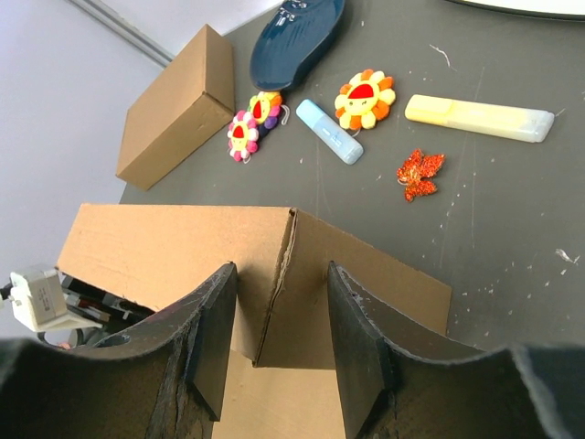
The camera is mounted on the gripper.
Along the viewing direction, how far away is the yellow highlighter? [mm] A rough figure will do. -> 259
Along the viewing direction, how far away is the box at pixel <187, 104>? [mm] A rough figure will do. -> 543
Could you work out the distance between the yellow highlighter at pixel <518, 123> and the box at pixel <187, 104>? [mm] A rough figure will do. -> 445
How long is the yellow highlighter? [mm] A rough figure will do. -> 114
Set the gripper width for the yellow highlighter: how wide is it? [mm] A rough figure will do. -> 22
